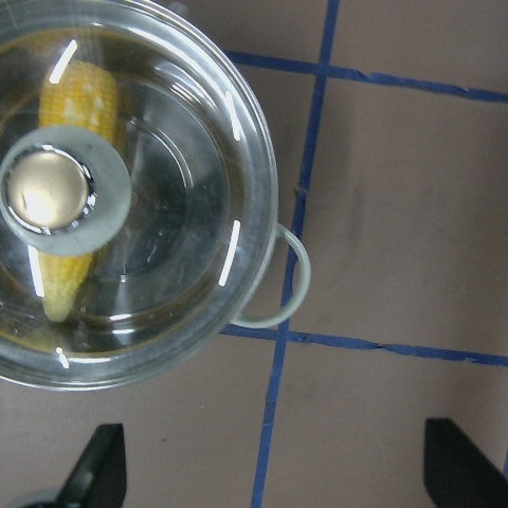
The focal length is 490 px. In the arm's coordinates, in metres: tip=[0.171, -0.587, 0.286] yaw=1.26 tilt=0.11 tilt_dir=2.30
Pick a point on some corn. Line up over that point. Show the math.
Corn: pixel (83, 100)
Where the gripper would land: (232, 314)
Gap right in the picture ≈ -0.102 m
Gap up in the picture ≈ 0.163 m
Picture right, in the arm's axes = (cos(yaw), sin(yaw)) = (cos(1.26), sin(1.26)) = (0.306, 0.952)
Picture up, in the arm's axes = (-sin(yaw), cos(yaw)) = (-0.952, 0.306)
Move = gap right × picture right + gap up × picture up = -0.102 × (0.306, 0.952) + 0.163 × (-0.952, 0.306) = (-0.186, -0.047) m
Target = tip + move = (0.171, -0.587) + (-0.186, -0.047) = (-0.015, -0.634) m
Length of the move = √((-0.186)² + (-0.047)²) = 0.192 m
Lined up before the move (within 0.02 m)? 0.192 ≥ 0.02, so no
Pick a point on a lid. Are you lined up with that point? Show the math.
Lid: pixel (86, 179)
Where the gripper would land: (232, 314)
Gap right in the picture ≈ -0.078 m
Gap up in the picture ≈ 0.096 m
Picture right, in the arm's axes = (cos(yaw), sin(yaw)) = (cos(1.26), sin(1.26)) = (0.306, 0.952)
Picture up, in the arm's axes = (-sin(yaw), cos(yaw)) = (-0.952, 0.306)
Move = gap right × picture right + gap up × picture up = -0.078 × (0.306, 0.952) + 0.096 × (-0.952, 0.306) = (-0.115, -0.045) m
Target = tip + move = (0.171, -0.587) + (-0.115, -0.045) = (0.056, -0.632) m
Length of the move = √((-0.115)² + (-0.045)²) = 0.123 m
Lined up (within 0.02 m)? 0.123 ≥ 0.02, so no
